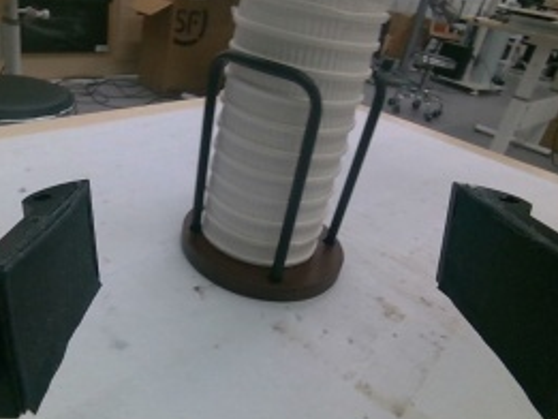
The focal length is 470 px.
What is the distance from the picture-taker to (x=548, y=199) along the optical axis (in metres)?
0.528

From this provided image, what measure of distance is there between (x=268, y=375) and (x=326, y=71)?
0.148 m

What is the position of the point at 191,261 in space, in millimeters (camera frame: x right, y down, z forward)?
(-54, 32, 280)

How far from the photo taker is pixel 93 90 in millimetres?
2440

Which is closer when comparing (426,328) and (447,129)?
(426,328)

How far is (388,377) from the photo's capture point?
9.48 inches

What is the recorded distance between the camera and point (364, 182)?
1.510ft

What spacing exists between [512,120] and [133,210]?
271.9cm

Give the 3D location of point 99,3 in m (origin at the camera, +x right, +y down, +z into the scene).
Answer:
(-1.020, -1.174, 2.514)

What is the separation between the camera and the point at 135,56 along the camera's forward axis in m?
2.816

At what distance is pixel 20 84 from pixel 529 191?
1141 mm

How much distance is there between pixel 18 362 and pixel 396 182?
1.457 ft

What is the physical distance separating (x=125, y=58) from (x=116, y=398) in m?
2.915

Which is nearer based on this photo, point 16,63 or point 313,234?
point 313,234

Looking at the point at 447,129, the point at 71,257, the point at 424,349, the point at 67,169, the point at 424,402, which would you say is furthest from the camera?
the point at 447,129

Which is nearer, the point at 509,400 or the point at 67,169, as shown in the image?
the point at 509,400

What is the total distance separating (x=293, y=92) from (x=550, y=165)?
10.723 ft

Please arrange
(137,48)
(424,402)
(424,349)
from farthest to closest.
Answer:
(137,48), (424,349), (424,402)

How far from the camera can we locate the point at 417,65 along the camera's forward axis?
4084mm

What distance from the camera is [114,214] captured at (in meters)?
0.311

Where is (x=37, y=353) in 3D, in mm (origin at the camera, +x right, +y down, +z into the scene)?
(-38, 23, 70)

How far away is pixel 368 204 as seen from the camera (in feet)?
1.375

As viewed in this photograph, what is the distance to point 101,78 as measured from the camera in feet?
8.767
